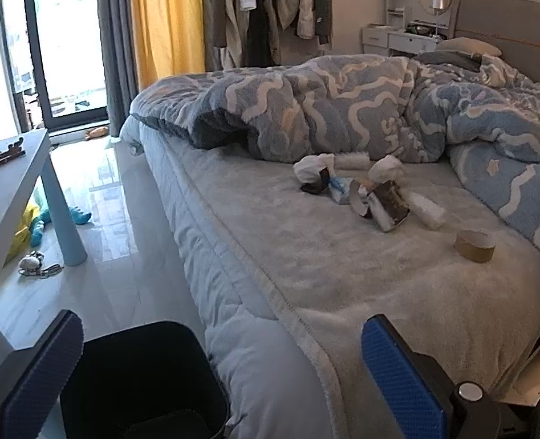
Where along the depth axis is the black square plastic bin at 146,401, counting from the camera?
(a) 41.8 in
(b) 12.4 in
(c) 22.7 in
(c) 22.7 in
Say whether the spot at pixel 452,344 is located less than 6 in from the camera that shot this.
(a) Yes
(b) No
(b) No
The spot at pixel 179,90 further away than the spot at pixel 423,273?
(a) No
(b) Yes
(b) Yes
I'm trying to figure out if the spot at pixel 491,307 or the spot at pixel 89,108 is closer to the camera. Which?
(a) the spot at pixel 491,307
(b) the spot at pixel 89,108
(a) the spot at pixel 491,307
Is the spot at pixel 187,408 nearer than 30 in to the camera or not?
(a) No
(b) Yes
(b) Yes
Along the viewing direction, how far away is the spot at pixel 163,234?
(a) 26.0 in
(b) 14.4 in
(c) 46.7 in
(c) 46.7 in
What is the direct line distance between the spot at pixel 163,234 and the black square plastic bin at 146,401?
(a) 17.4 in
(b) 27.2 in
(b) 27.2 in
